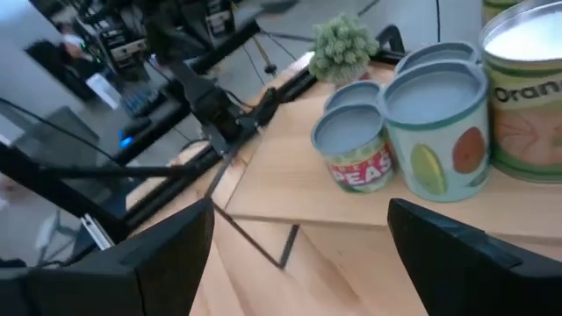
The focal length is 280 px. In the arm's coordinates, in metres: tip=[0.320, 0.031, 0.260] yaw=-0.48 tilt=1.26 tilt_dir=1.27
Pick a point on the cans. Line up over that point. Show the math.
Cans: at (430, 123)
Where the gripper would land: below the picture
Error right in the picture ≈ 0.067 m
Error up in the picture ≈ 0.073 m
Picture right, in the arm's axes = (cos(yaw), sin(yaw)) = (cos(-0.48), sin(-0.48)) = (0.887, -0.462)
Picture up, in the arm's axes = (-sin(yaw), cos(yaw)) = (0.462, 0.887)
Move = error right × picture right + error up × picture up = 0.067 × (0.887, -0.462) + 0.073 × (0.462, 0.887) = (0.093, 0.034) m
New position = tip + move = (0.320, 0.031) + (0.093, 0.034) = (0.413, 0.065) m
Length of the move = √(0.093² + 0.034²) = 0.099 m
Lined up to begin with (within 0.02 m)? 0.099 ≥ 0.02, so no
